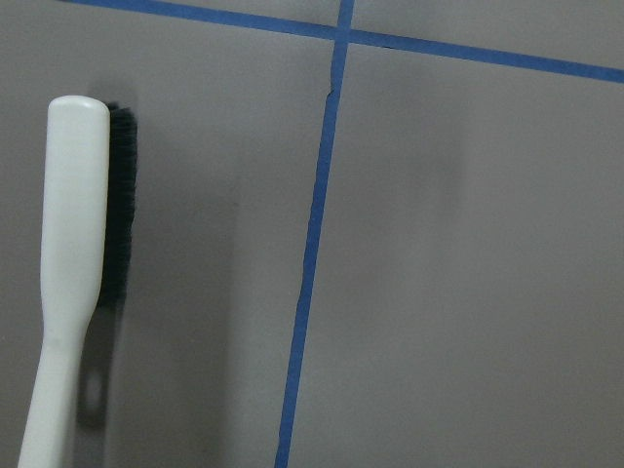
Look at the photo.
Question: Give me the range from the camera to point <533, 292>. A rough figure will do.
Answer: 0.35 m

Question: Point <111, 207> is how far from the camera? A rough figure will do.
Answer: 0.35 m

Question: Find the distance between point <116, 229> and the camera. A rough figure will do.
Answer: 0.35 m

Question: Depth of point <494, 99> from the viewer? A rough figure will do.
Answer: 0.35 m

Question: What is the depth value of point <360, 80>? A rough figure will do.
Answer: 0.34 m

Question: depth of point <307, 205>
A rough figure will do.
Answer: 0.35 m

Question: Is point <59, 299> less than 0.6 m from the camera?
Answer: Yes

